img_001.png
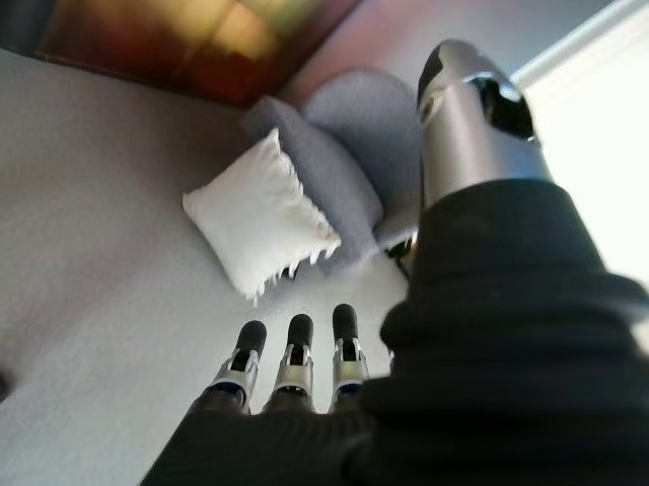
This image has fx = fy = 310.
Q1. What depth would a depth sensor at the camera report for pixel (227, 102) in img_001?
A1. Roughly 1649 millimetres.

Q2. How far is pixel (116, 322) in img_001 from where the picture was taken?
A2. Depth: 705 millimetres.

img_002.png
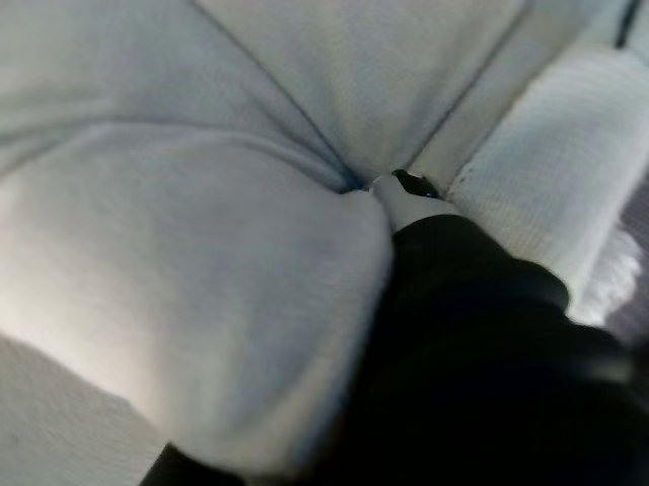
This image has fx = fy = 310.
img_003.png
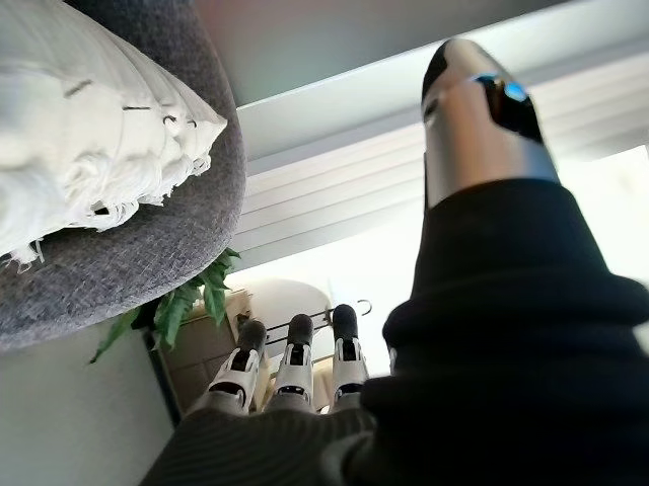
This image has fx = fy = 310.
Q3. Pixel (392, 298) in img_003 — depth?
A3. It's about 1673 millimetres away.

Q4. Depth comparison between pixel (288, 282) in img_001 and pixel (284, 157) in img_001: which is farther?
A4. I'd go with pixel (288, 282) in img_001.

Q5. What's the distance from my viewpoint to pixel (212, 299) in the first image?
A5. 935 millimetres.

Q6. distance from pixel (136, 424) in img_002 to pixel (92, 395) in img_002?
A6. approx 81 millimetres

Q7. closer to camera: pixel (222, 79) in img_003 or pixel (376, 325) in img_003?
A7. Pixel (222, 79) in img_003.

